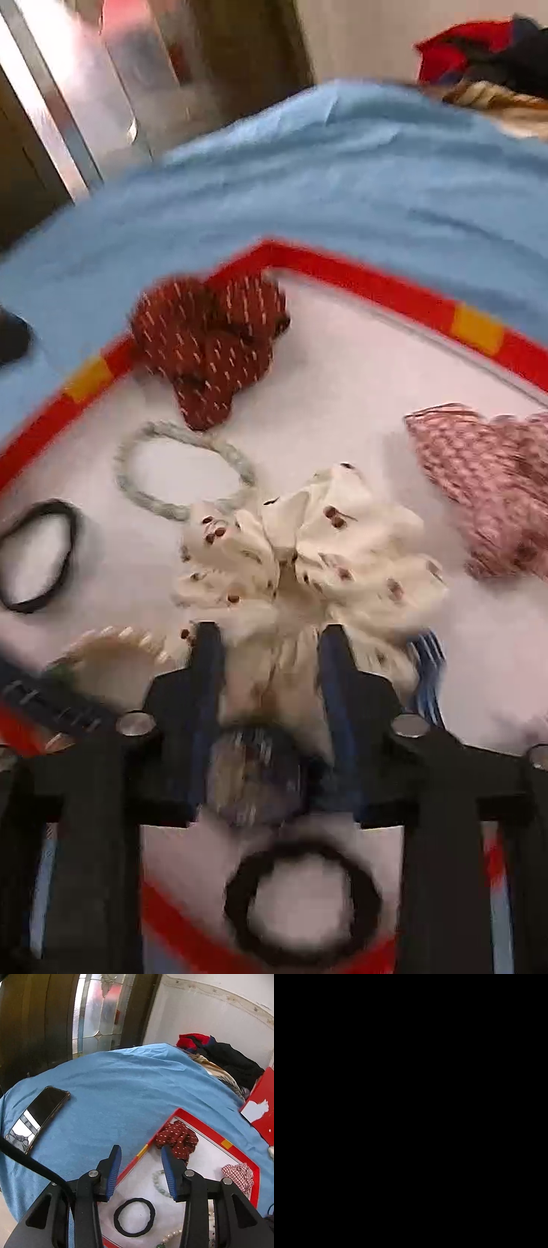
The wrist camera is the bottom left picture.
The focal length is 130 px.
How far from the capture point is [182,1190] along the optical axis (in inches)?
2.35

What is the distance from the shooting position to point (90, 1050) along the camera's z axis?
71.6 cm

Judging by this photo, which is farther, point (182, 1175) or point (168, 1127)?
point (168, 1127)

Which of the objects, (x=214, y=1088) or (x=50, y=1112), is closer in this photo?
(x=50, y=1112)

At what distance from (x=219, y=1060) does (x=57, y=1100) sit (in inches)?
27.39

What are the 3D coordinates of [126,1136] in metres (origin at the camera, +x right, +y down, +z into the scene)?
(-0.017, 0.042, 0.213)

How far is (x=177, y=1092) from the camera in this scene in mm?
348

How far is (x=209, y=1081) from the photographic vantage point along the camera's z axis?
0.436 meters

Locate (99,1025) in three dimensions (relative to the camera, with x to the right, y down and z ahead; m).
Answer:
(-0.228, -0.516, 0.640)

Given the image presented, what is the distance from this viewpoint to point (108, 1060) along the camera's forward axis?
0.380 metres

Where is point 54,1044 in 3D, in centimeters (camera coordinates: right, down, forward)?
(-43.4, -34.8, 51.1)

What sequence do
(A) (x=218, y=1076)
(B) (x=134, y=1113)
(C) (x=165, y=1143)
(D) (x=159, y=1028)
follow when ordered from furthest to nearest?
1. (D) (x=159, y=1028)
2. (A) (x=218, y=1076)
3. (B) (x=134, y=1113)
4. (C) (x=165, y=1143)

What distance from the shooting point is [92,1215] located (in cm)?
4.2

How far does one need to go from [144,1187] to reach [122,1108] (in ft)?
0.500

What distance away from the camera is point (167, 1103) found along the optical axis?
0.983ft

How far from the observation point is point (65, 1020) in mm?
467

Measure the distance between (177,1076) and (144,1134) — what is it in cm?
27.9

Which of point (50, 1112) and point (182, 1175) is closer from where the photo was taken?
point (182, 1175)

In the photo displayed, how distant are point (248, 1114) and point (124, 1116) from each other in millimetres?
451

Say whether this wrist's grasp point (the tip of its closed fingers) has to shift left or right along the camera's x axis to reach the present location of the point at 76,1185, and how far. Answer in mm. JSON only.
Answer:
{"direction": "left", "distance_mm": 42}

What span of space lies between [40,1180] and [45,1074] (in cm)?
28.3

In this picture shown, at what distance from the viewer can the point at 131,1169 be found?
0.169 metres

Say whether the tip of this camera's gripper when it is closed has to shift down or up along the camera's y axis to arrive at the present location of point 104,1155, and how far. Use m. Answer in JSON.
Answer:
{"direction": "down", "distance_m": 0.027}

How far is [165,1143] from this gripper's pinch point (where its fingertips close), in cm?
6.4

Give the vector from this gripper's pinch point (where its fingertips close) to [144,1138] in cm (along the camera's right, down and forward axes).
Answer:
(0.8, 0.9, 8.9)

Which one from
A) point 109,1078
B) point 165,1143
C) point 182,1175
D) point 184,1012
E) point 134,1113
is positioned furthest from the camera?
point 184,1012

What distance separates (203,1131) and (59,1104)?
0.295 meters
